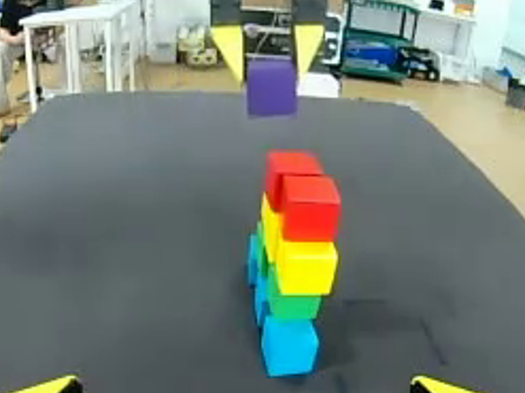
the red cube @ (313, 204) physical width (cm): 3.1
